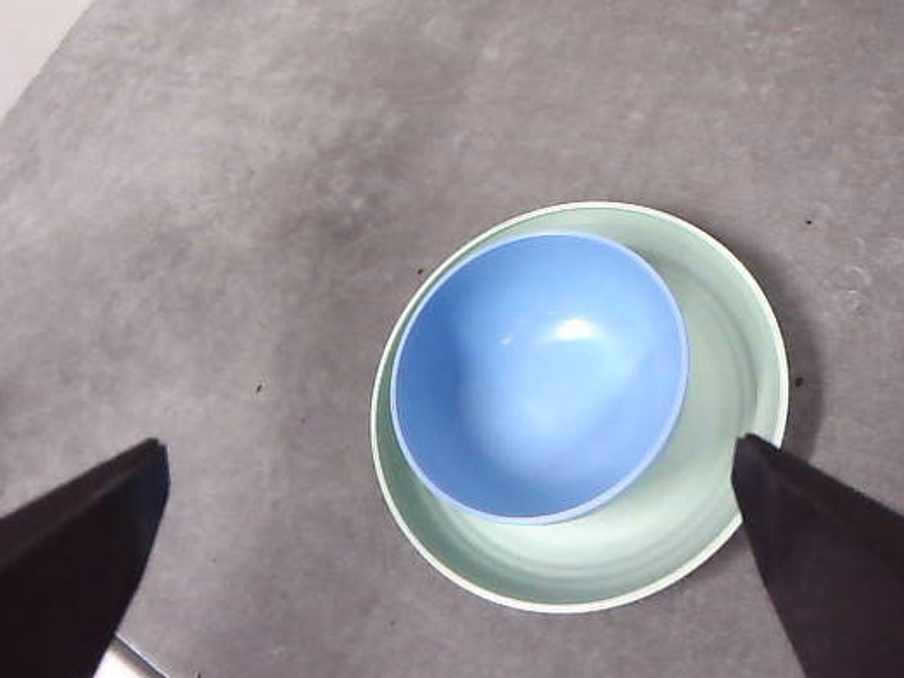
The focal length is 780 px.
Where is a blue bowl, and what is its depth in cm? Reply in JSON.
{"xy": [538, 372], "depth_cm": 39.4}
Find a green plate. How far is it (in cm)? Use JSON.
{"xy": [607, 557], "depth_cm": 34.0}
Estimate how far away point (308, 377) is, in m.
0.46
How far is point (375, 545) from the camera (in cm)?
39.2
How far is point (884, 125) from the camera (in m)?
0.38
